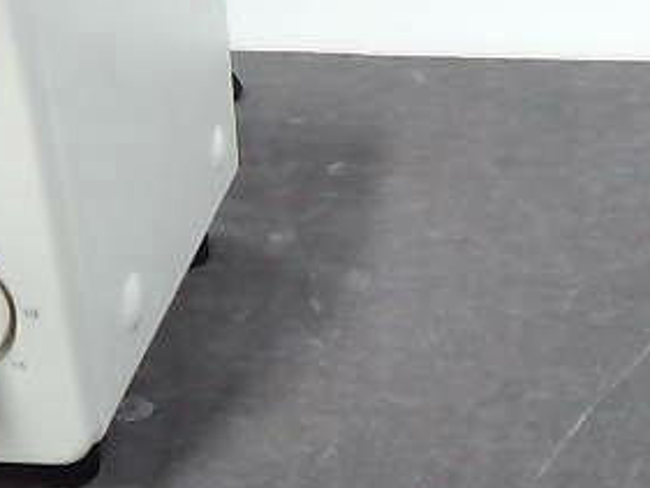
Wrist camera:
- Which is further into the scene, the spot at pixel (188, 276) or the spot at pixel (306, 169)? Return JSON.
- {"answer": "spot at pixel (306, 169)"}
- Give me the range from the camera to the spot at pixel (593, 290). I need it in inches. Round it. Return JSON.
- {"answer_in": 17}
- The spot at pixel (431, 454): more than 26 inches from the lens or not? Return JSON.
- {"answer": false}
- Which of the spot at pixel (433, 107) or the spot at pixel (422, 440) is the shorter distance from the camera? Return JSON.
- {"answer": "spot at pixel (422, 440)"}
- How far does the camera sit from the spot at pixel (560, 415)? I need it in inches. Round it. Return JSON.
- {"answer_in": 14}
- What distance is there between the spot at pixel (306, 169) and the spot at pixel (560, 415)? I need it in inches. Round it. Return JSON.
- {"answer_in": 9}
